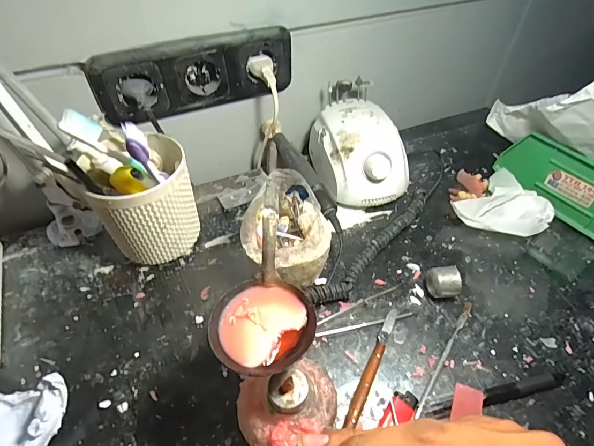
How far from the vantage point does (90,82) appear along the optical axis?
0.39 metres

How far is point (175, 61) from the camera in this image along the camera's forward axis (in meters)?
0.40

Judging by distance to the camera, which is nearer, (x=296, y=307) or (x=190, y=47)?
(x=296, y=307)

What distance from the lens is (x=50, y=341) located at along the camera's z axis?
355 millimetres

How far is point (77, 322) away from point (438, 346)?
34.9 centimetres

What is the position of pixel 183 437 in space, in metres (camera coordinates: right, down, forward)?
(-0.090, 0.172, 0.303)

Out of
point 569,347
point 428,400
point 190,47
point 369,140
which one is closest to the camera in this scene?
point 428,400

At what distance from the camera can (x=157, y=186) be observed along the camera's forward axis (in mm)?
336

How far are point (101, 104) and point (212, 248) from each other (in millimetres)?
191

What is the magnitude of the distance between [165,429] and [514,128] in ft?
1.68

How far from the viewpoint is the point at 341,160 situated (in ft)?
1.45

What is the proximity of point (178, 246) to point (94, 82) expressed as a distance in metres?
0.19

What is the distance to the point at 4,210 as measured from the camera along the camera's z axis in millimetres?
424

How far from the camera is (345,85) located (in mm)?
483

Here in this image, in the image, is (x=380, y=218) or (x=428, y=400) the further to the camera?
(x=380, y=218)

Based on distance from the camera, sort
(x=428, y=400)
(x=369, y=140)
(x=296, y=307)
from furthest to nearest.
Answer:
(x=369, y=140)
(x=428, y=400)
(x=296, y=307)

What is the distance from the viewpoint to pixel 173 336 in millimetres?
358

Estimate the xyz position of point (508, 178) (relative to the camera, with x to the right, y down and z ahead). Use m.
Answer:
(0.274, -0.057, 0.465)

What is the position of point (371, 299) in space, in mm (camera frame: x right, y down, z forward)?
(79, 80, 383)

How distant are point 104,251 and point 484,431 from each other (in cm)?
40.5

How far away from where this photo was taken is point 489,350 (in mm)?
345

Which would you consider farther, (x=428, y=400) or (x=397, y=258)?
(x=397, y=258)

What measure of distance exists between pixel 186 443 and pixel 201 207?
0.871 feet
